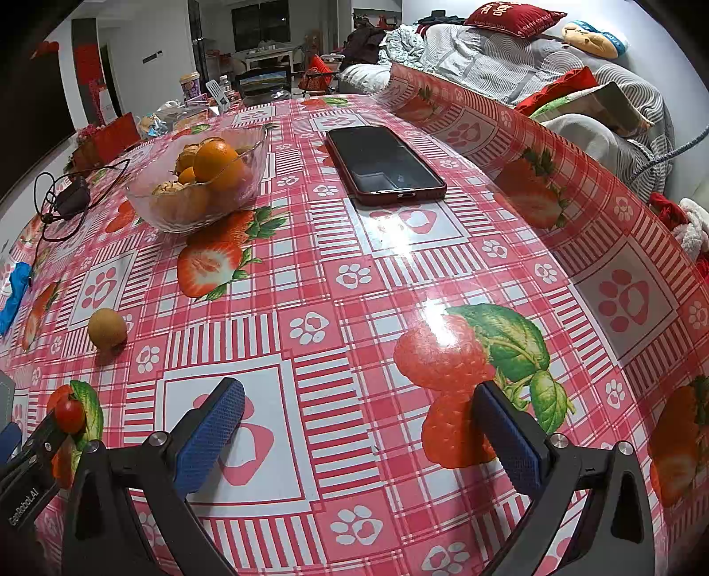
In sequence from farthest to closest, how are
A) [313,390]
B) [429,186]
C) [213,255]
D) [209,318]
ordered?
[429,186]
[213,255]
[209,318]
[313,390]

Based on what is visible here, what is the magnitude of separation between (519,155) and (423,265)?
0.561ft

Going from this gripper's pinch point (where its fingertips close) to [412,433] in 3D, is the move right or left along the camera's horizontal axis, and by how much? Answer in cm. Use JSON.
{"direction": "right", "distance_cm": 2.1}

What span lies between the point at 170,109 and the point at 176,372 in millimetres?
996

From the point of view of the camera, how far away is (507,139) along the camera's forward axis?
207mm

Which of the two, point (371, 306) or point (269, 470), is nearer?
point (269, 470)

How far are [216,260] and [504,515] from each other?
0.685 ft

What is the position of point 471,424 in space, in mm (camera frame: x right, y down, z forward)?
(49, 52, 102)

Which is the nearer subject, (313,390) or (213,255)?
(313,390)

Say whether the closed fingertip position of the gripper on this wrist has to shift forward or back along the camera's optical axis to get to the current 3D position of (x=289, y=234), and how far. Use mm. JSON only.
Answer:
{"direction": "forward", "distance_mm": 42}

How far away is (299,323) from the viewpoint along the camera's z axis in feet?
0.434

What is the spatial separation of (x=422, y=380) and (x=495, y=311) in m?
0.059

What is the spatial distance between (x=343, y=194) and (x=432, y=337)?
0.133 metres

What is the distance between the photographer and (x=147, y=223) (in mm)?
192

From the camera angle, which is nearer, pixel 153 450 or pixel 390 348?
pixel 153 450

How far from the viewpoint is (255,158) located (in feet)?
0.532

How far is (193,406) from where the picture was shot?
0.342 feet

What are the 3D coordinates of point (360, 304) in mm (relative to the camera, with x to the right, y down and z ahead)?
(2, 1, 139)

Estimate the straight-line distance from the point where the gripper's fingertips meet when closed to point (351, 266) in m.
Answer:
0.063

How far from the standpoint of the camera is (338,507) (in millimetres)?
84

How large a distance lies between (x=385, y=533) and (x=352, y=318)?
0.100 m

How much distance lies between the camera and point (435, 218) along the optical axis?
18.3cm

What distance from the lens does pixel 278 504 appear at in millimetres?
83

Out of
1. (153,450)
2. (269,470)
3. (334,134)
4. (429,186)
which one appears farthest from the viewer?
(334,134)

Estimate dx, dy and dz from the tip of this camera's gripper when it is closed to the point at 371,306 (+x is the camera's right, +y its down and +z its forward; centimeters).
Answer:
(0.6, -3.5, 0.9)

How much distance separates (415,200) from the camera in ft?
0.637

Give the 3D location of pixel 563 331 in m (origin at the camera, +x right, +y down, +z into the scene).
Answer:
(0.120, 0.016, 0.126)
